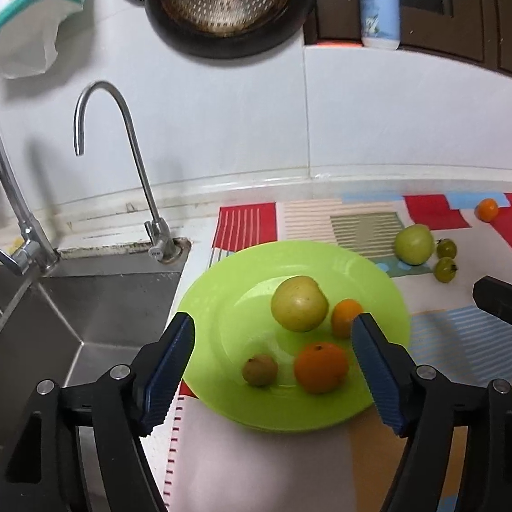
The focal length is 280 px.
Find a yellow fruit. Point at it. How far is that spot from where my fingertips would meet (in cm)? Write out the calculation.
Where the fingertips would meet: pixel (272, 317), depth ≈ 13.1 cm
Yellow fruit: pixel (299, 306), depth ≈ 23.0 cm
Ahead = object depth − fingertip depth = 23.0 − 13.1 = 9.9 cm
Right of the fingertips ≈ 2.3 cm
Down from the fingertips ≈ 1.7 cm
Straight-line distance = √(ahead² + right² + down²) = √(9.9² + 2.3² + 1.7²) = 10.3 cm
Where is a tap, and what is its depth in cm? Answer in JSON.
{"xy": [37, 250], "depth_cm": 37.0}
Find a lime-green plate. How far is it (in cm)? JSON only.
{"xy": [229, 302], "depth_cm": 28.7}
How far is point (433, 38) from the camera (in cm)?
33.2
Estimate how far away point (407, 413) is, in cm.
6.2
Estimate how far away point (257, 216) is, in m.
0.414
